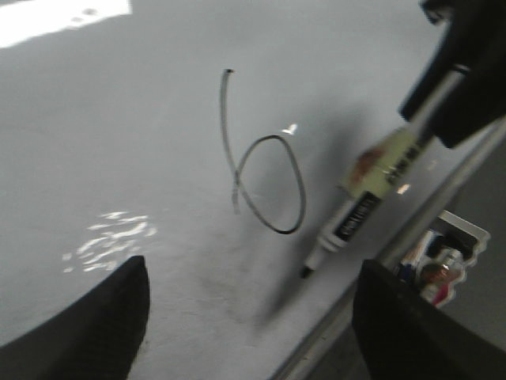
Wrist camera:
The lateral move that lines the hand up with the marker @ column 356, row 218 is 0.054 m right.
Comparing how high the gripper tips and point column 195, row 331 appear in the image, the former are higher.
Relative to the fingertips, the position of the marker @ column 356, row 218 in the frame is higher.
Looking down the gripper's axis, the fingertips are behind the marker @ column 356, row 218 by 0.082 m.
